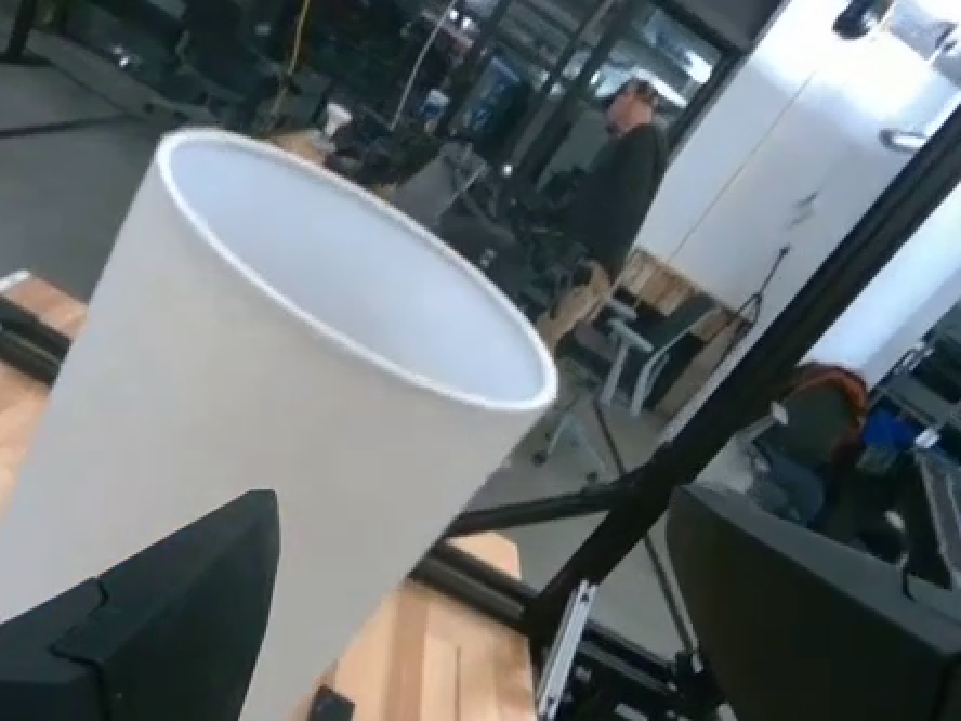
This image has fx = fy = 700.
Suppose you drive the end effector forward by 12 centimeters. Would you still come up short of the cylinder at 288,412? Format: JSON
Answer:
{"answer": false}
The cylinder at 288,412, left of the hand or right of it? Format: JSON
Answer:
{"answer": "left"}
